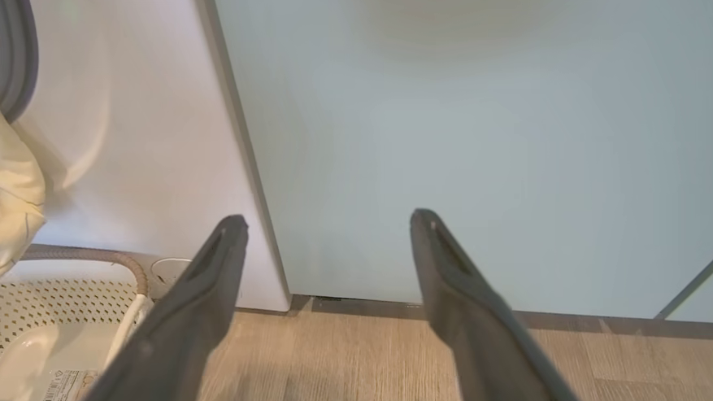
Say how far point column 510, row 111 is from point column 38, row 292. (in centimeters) About 58.6 centimeters apart.
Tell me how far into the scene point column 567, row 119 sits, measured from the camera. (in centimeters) The depth is 27.7 centimeters.
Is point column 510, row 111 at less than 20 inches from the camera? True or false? true
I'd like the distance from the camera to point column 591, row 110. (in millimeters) Maybe 271 millimeters.
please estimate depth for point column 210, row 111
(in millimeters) It's about 288 millimeters away.
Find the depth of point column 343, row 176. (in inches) Point column 343, row 176 sits about 13.0 inches away.
